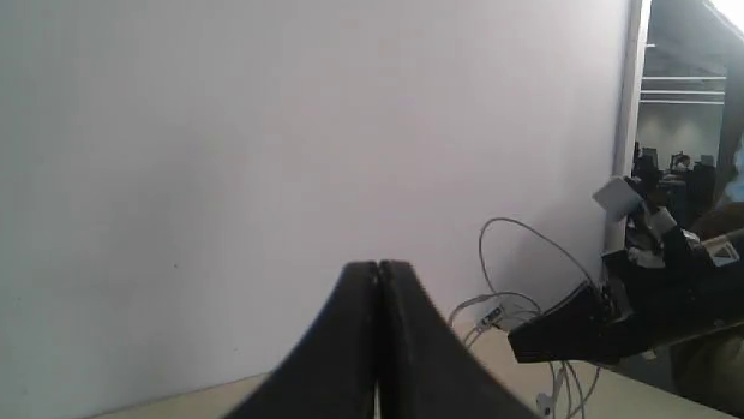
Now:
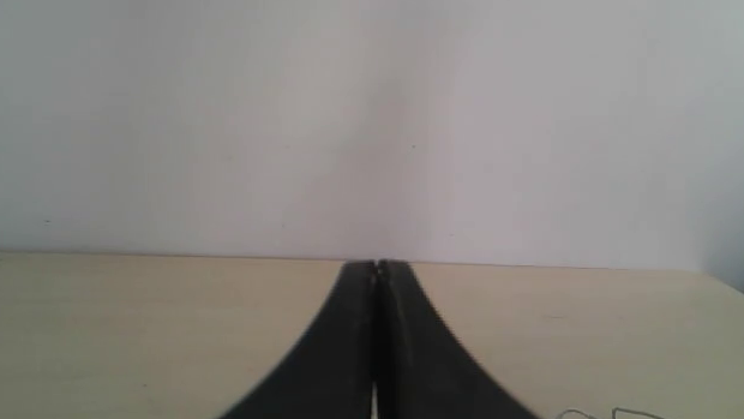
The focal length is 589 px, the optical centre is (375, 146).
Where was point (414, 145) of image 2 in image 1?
[173, 263]
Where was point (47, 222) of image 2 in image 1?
out of view
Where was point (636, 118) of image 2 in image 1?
[388, 195]
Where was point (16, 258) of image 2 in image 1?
out of view
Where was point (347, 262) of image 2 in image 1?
[109, 411]
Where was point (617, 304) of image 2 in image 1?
hidden
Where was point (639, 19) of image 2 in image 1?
[373, 109]
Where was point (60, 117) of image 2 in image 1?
out of view
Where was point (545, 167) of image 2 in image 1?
[314, 256]
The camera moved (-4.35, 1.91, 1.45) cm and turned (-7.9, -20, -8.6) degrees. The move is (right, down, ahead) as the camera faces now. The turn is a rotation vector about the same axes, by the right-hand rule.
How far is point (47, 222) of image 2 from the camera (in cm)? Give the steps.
In image 1: out of view, so can't triangulate
Depth ≈ 61.8 cm
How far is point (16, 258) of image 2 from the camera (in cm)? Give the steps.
In image 1: out of view, so can't triangulate
Depth ≈ 60.0 cm
